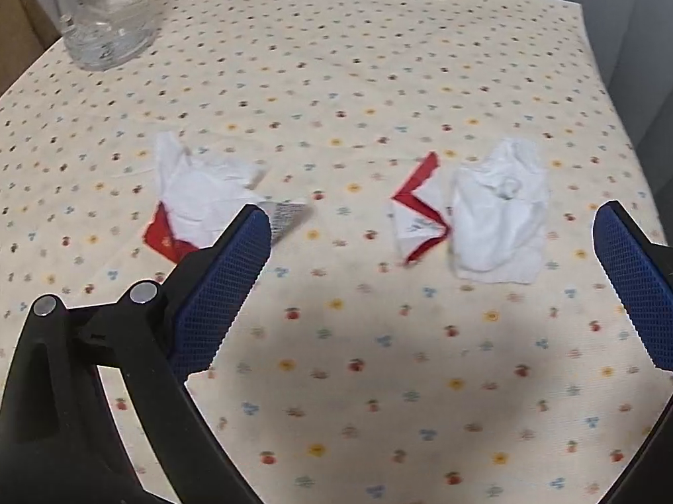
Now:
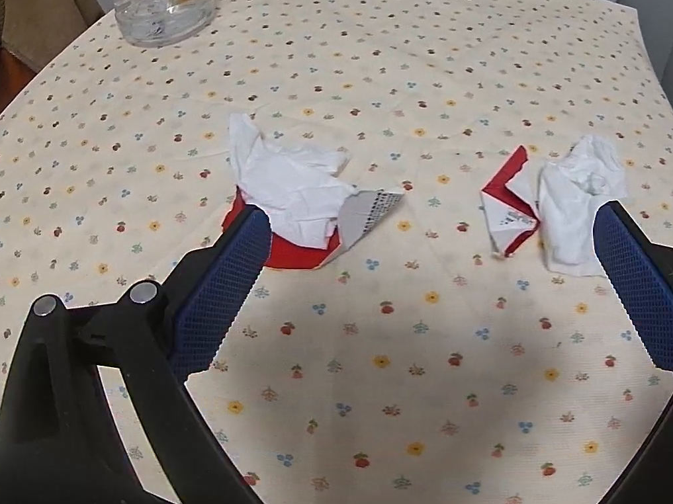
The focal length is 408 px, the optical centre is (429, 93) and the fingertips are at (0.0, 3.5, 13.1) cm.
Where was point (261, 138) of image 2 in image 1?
[186, 154]
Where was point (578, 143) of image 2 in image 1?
[496, 147]
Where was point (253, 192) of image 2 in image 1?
[173, 205]
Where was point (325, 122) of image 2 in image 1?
[247, 135]
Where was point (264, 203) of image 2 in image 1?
[181, 215]
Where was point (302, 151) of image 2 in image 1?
[222, 165]
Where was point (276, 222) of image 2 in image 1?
[194, 232]
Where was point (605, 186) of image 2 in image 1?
[521, 189]
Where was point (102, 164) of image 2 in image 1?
[51, 184]
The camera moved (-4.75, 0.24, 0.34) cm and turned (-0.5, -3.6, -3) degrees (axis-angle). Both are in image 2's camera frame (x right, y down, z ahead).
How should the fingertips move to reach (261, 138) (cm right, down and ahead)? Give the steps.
Match in image 1: (186, 154)
Lens distortion: too large to triangulate
Estimated depth ~ 26.9 cm
Right of the camera ~ -11.9 cm
Down from the camera ~ 3.2 cm
Offset = (right, down, depth) - fingertips = (-11.9, 3.2, 26.9) - (0.0, 3.5, 13.1) = (-11.9, -0.3, 13.8) cm
Between the fingers? no
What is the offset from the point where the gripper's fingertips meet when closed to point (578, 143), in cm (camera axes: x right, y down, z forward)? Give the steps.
Match in image 1: (496, 147)
Lens distortion: too large to triangulate
Estimated depth ~ 29.9 cm
Right of the camera ~ 11.5 cm
Down from the camera ~ 3.9 cm
Offset = (right, down, depth) - fingertips = (11.5, 3.9, 29.9) - (0.0, 3.5, 13.1) = (11.5, 0.4, 16.8) cm
Between the fingers? no
